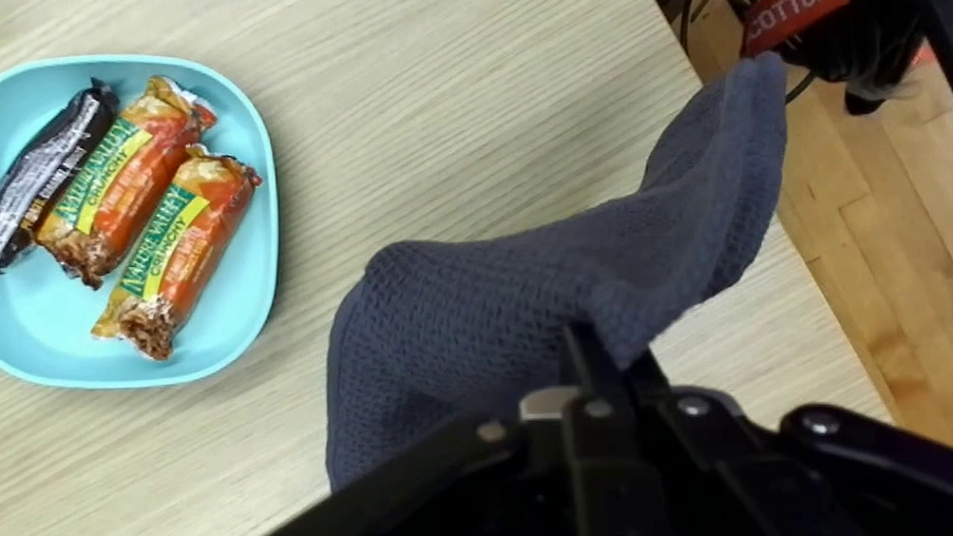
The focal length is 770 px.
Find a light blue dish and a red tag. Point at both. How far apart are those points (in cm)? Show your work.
Light blue dish: at (30, 318), depth ≈ 45.9 cm
Red tag: at (798, 4), depth ≈ 48.0 cm
Gap across the image ≈ 50.6 cm
Depth gap = 48.0 - 45.9 = 2.1 cm
Straight-line distance = √(gap across the image² + depth gap²) = √(50.6² + 2.1²) = 50.6 cm
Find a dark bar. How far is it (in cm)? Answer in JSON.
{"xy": [51, 179], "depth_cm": 43.7}
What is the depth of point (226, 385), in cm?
46.6
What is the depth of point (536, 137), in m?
0.46
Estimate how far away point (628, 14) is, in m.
0.46
